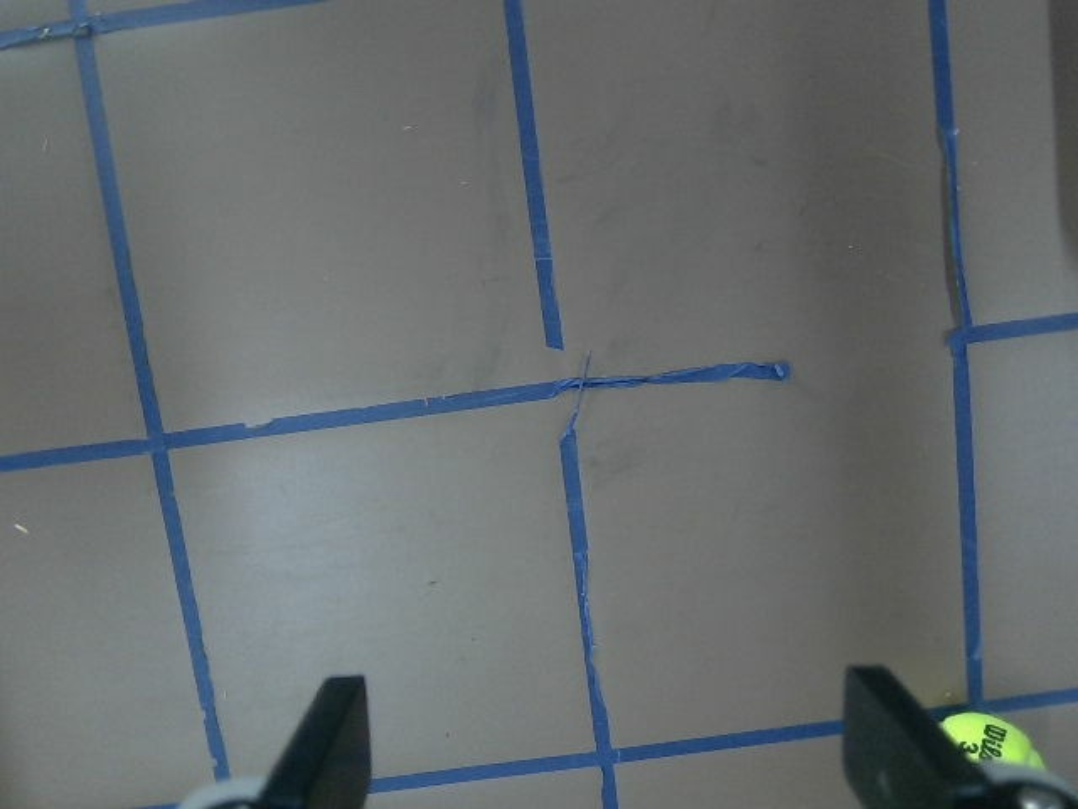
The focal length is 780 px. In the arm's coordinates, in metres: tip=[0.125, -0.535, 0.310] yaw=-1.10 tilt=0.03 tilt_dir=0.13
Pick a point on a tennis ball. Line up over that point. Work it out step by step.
Tennis ball: pixel (986, 737)
Going straight down, the gripper lands at: (562, 464)
Offset right in the picture ≈ 0.241 m
Offset up in the picture ≈ -0.159 m
Picture right, in the arm's axes = (cos(yaw), sin(yaw)) = (cos(-1.10), sin(-1.10)) = (0.454, -0.891)
Picture up, in the arm's axes = (-sin(yaw), cos(yaw)) = (0.891, 0.454)
Move = offset right * picture right + offset up * picture up = 0.241 * (0.454, -0.891) + (-0.159) * (0.891, 0.454) = (-0.032, -0.287) m
Goal = tip + move = (0.125, -0.535) + (-0.032, -0.287) = (0.093, -0.822) m
Length of the move = sqrt((-0.032)^2 + (-0.287)^2) = 0.289 m
Lined up to begin with (within 0.02 m)? 0.289 >= 0.02, so no
